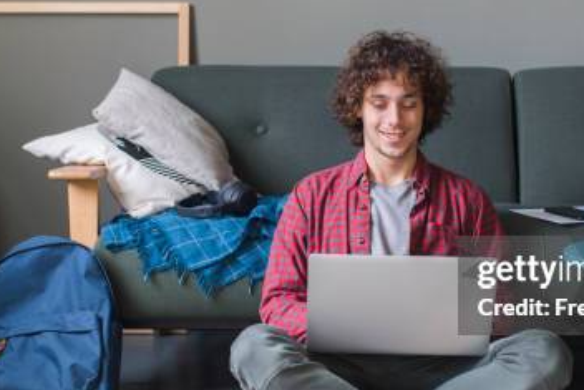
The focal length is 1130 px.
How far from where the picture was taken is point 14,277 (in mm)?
2608

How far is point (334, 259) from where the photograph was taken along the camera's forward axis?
1993 mm

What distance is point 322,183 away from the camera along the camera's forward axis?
7.48 feet

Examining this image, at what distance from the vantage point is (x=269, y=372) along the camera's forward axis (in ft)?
6.69

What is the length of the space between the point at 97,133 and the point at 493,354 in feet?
4.27

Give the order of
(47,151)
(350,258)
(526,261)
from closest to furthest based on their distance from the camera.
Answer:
(350,258) < (526,261) < (47,151)

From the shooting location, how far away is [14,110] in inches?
144

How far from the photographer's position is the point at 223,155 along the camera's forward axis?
3109 millimetres

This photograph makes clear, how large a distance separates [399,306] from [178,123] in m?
1.22

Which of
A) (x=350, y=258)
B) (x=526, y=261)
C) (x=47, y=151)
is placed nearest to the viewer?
(x=350, y=258)

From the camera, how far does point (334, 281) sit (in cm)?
201

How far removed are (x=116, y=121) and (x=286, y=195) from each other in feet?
1.68

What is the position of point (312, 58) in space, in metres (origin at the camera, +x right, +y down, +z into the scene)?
(0.07, -0.44, 3.61)

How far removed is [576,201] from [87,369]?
57.1 inches

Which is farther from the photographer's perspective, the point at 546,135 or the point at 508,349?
the point at 546,135

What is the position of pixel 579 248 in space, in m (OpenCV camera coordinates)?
(0.51, 0.09, 1.96)

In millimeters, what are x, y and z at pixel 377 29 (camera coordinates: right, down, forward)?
(271, -526, 3562)

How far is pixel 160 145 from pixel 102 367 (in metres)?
0.69

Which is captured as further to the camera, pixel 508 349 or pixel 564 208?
pixel 564 208

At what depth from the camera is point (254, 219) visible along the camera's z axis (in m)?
2.72

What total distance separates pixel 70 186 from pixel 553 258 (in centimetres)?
118

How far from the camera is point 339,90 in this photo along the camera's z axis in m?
2.35
